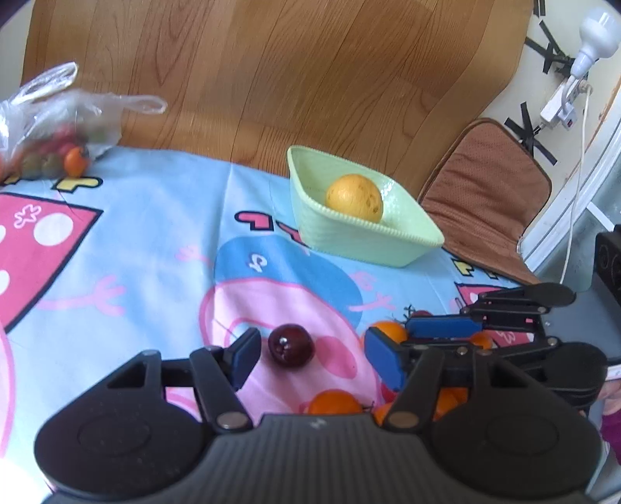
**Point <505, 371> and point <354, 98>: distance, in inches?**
15.9 in.

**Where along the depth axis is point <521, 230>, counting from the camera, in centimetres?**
61.7 cm.

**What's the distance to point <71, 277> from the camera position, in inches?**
5.8 in.

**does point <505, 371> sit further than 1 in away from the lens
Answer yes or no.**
Yes.

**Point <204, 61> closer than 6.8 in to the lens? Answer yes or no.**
No.

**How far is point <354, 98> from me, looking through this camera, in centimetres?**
36.6 cm.

